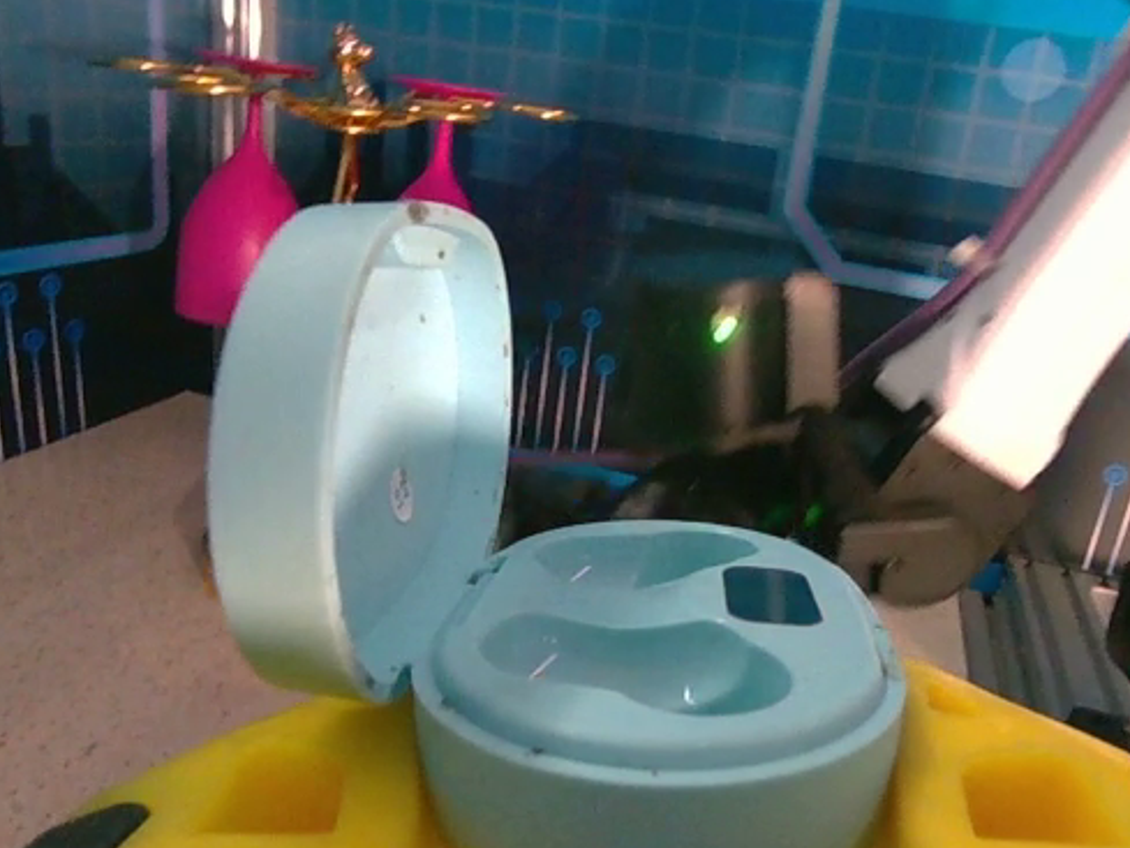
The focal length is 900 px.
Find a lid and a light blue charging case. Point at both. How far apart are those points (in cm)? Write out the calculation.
Lid: at (366, 366), depth ≈ 7.9 cm
Light blue charging case: at (357, 467), depth ≈ 7.8 cm
Offset across the image ≈ 0.9 cm
Depth offset = 7.9 − 7.8 = 0.1 cm
Total distance = √(offset across the image² + depth offset²) = √(0.9² + 0.1²) = 0.9 cm
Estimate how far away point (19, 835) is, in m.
0.369
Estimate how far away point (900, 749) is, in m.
0.072
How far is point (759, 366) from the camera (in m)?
0.308
